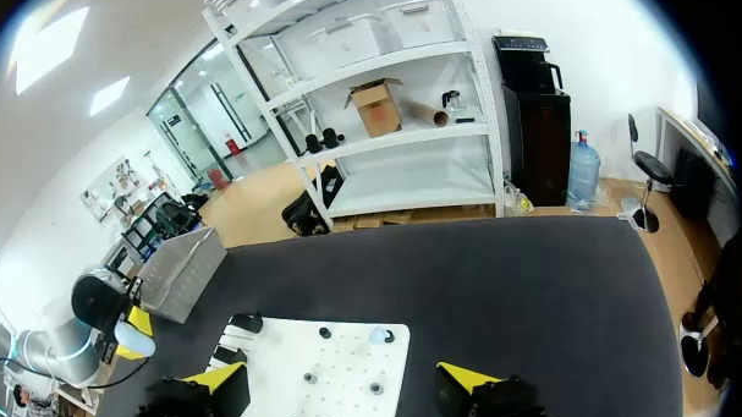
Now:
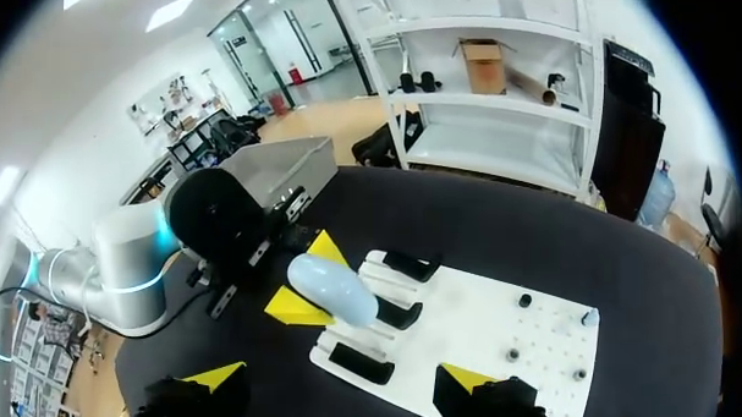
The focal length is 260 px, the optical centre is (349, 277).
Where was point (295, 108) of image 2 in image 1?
[233, 180]
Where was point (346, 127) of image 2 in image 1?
[279, 193]
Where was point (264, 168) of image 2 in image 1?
[184, 256]
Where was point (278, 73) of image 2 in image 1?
[213, 148]
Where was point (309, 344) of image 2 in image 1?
hidden
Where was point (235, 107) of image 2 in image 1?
[178, 186]
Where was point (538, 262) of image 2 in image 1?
[352, 296]
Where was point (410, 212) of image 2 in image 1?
[263, 279]
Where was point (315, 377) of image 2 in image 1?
hidden
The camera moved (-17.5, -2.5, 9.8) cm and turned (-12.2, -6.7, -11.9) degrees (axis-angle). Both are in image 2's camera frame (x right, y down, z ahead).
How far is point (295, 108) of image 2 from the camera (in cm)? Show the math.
In image 1: (233, 180)
Lens distortion: too large to triangulate
Depth ≈ 351.6 cm
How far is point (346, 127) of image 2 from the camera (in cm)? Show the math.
In image 1: (279, 193)
Lens distortion: too large to triangulate
Depth ≈ 233.8 cm
